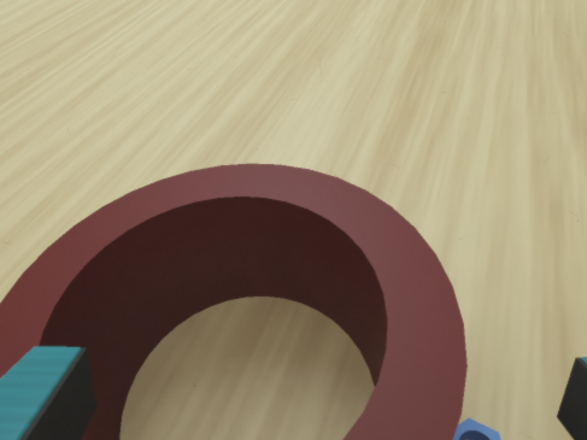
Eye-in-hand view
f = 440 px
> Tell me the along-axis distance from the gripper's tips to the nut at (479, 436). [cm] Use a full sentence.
The gripper's remaining advance to be level with the nut at (479, 436) is 1.9 cm.
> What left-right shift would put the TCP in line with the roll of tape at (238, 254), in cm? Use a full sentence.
The left/right displacement of the roll of tape at (238, 254) relative to the tool tip is 2.3 cm left.
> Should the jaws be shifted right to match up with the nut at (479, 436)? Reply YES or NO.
YES
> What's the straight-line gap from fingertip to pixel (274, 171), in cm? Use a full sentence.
The distance from the fingertips to pixel (274, 171) is 6.5 cm.
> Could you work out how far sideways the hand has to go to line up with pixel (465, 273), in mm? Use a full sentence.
To be in line with pixel (465, 273), the fingertips should slide 55 mm right.
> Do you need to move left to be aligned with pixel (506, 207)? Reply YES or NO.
NO
